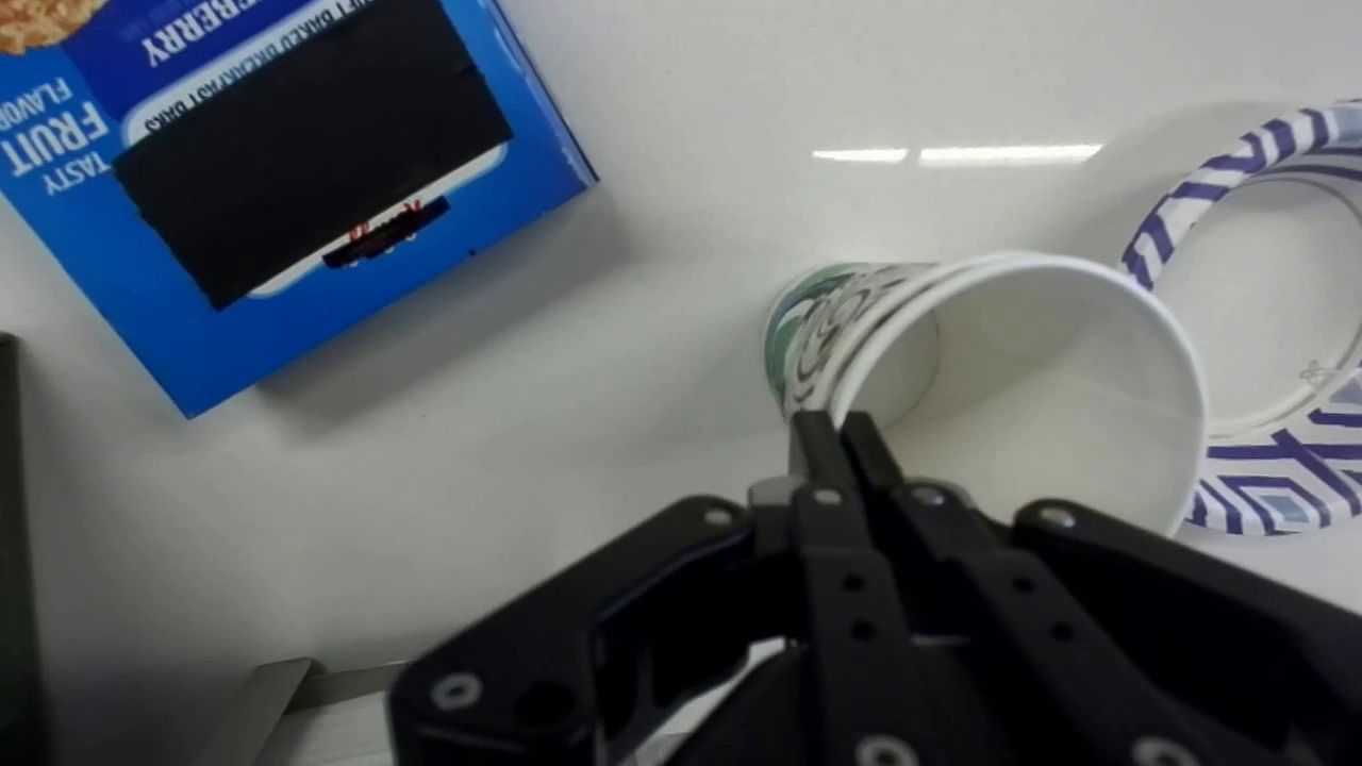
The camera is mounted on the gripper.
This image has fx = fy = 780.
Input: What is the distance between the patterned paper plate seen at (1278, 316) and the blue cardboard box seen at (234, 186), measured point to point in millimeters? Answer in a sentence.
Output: The patterned paper plate seen at (1278, 316) and the blue cardboard box seen at (234, 186) sit about 360 mm from each other.
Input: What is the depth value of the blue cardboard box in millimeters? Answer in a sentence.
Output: In this image, the depth of the blue cardboard box is roughly 216 mm.
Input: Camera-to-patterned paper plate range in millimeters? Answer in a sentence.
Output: The z-distance from the camera to the patterned paper plate is 296 mm.
